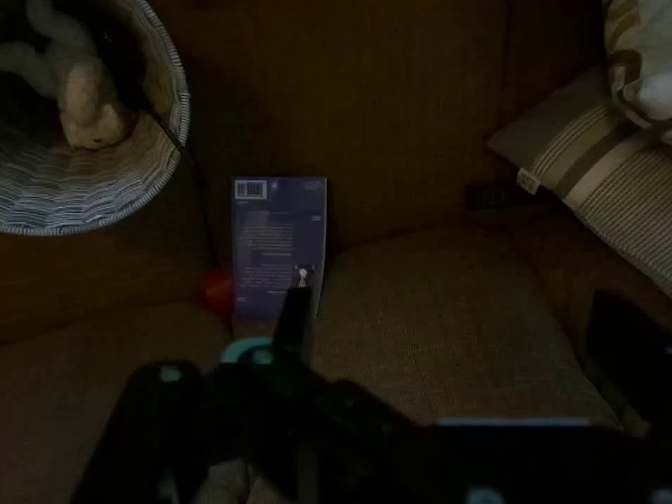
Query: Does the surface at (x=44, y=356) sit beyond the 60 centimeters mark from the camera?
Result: Yes
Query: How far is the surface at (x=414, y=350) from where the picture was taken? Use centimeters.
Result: Approximately 73.6 centimeters
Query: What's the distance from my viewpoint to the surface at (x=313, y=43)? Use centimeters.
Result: Approximately 76.6 centimeters
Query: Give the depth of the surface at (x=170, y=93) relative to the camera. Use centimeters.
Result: Approximately 55.4 centimeters
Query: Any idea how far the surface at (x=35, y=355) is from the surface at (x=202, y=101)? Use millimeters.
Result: Approximately 495 millimeters
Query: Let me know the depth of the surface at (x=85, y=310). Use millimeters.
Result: Approximately 888 millimeters
